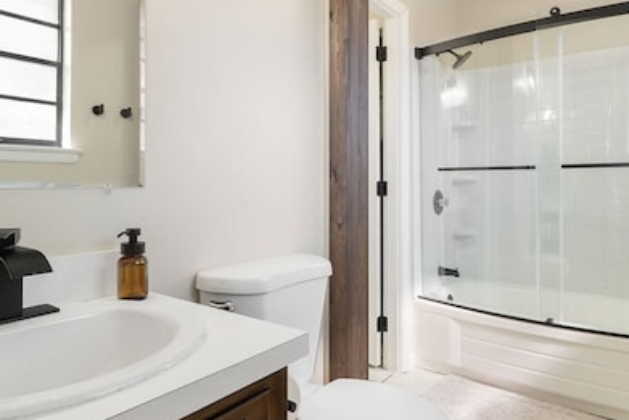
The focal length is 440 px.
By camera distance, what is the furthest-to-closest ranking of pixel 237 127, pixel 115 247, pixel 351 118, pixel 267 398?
pixel 351 118, pixel 237 127, pixel 115 247, pixel 267 398

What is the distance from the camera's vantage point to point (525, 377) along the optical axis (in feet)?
7.10

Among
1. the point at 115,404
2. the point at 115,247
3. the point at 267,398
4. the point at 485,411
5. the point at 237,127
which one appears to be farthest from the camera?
the point at 485,411

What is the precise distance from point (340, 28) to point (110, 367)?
138 centimetres

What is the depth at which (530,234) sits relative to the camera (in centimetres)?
254

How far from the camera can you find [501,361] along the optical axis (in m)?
2.23

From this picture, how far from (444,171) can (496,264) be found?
644mm

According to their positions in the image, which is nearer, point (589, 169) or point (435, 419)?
point (435, 419)

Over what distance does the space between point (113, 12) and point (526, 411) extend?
2.26 m

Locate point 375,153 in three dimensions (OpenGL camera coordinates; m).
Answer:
(0.35, 0.32, -2.47)

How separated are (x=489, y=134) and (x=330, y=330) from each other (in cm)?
164

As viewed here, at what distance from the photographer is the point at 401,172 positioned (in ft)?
8.04

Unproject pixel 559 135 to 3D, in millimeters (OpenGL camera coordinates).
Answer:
(1413, 428, -2444)

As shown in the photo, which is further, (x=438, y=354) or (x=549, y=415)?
(x=438, y=354)

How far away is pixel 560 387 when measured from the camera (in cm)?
206

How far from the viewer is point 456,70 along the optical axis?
2687mm

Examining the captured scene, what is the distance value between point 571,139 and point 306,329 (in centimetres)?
197

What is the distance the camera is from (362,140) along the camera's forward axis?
5.83 feet

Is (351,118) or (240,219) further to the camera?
(351,118)

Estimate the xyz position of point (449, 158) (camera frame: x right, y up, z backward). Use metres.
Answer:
(0.86, 0.33, -2.73)

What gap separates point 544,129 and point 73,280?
96.6 inches

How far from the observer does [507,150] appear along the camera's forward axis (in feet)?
8.50

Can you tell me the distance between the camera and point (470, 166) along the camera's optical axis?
106 inches
